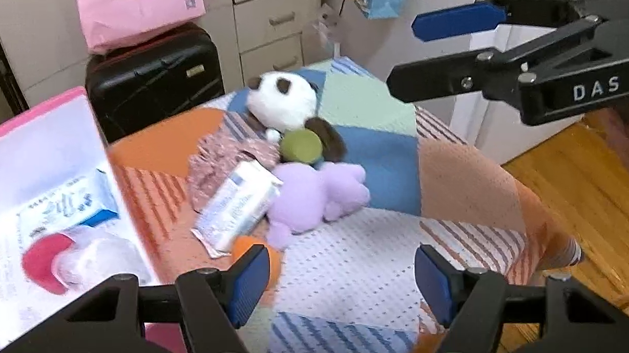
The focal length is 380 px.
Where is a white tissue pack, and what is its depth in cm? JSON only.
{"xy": [239, 211], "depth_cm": 32.2}
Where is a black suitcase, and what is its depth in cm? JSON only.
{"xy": [154, 78], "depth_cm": 82.6}
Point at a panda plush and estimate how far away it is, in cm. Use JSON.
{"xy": [282, 98], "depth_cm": 40.2}
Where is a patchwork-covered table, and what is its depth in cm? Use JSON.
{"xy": [385, 251], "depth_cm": 34.0}
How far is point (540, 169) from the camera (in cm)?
132.2
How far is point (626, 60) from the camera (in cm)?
10.4
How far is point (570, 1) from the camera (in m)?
0.17
